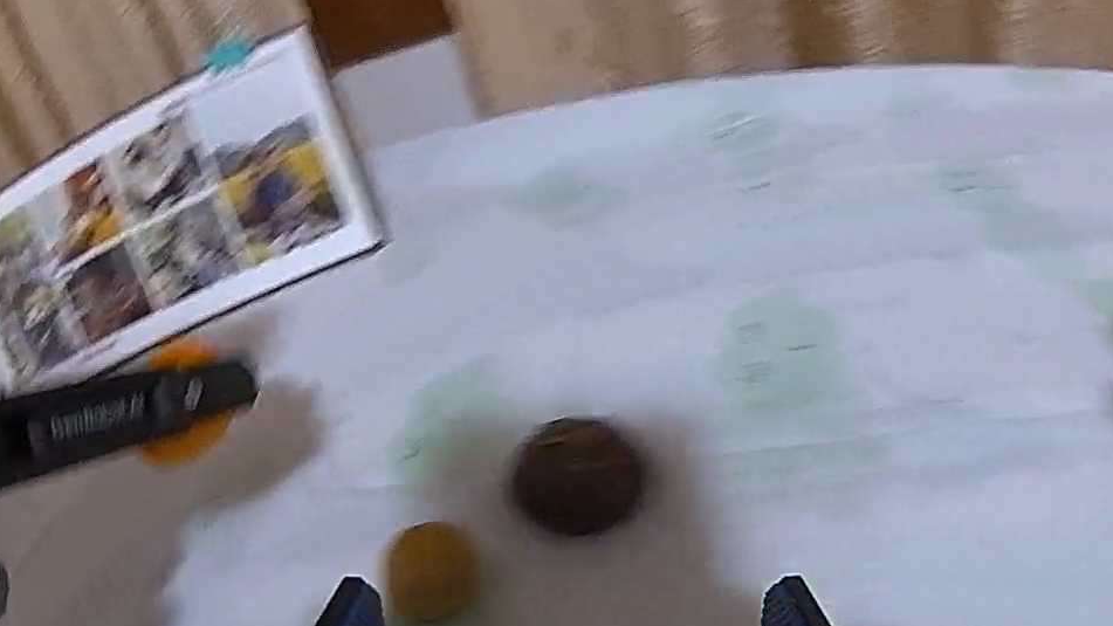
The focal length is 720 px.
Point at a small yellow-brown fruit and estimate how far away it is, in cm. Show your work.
Position in the image: (434, 569)
Opposite edges: (427, 522), (440, 622)
Span in pixels = √((440 − 427)² + (622 − 522)²) = 101 px
Physical span ≈ 2.8 cm
Depth = focal length × physical span ÷ span in pixels = 720 × 2.8 ÷ 101 = 20.0 cm
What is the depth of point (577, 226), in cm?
35.4
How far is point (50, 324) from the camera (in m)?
0.380
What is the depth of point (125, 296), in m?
0.385
